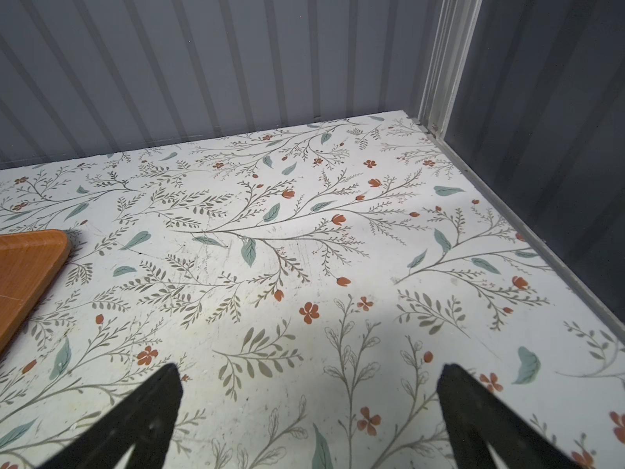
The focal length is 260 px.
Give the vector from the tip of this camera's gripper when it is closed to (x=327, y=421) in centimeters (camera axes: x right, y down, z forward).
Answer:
(0.8, 5.7, 6.6)

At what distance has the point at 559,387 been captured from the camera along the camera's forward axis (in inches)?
6.43

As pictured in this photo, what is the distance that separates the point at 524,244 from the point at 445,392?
0.675ft

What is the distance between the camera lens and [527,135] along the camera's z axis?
298mm

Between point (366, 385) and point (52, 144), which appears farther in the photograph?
point (52, 144)

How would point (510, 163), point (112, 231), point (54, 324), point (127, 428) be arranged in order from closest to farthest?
1. point (127, 428)
2. point (54, 324)
3. point (112, 231)
4. point (510, 163)

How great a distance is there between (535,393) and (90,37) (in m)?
0.556

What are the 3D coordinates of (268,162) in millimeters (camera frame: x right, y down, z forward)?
(-60, -91, 355)

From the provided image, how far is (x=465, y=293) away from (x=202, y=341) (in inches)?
8.16

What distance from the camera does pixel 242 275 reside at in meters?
0.237

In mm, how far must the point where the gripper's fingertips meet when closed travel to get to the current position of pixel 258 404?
97

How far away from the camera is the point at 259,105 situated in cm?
41.1

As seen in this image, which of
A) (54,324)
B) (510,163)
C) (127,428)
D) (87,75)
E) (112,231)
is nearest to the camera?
(127,428)

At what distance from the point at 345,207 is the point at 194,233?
0.533 feet

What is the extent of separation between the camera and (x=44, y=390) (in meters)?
0.185

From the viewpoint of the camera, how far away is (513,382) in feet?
0.547

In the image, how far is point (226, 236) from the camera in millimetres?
269

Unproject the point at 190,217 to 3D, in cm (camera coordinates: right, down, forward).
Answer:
(-13.6, -1.8, 29.4)

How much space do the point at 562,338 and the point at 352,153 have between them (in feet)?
0.883

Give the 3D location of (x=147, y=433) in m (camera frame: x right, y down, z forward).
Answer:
(-0.049, 0.055, 0.078)

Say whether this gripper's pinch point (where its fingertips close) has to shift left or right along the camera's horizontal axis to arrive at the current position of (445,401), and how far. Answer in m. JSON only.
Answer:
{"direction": "right", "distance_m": 0.046}

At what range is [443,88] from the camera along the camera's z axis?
1.355 feet

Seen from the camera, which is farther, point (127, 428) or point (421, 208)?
point (421, 208)

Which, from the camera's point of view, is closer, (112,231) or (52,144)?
(112,231)

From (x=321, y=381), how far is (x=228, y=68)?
15.33 inches

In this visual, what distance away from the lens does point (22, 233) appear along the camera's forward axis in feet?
0.923

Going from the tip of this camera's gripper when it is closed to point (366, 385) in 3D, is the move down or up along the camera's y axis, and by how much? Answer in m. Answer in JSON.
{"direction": "down", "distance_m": 0.042}
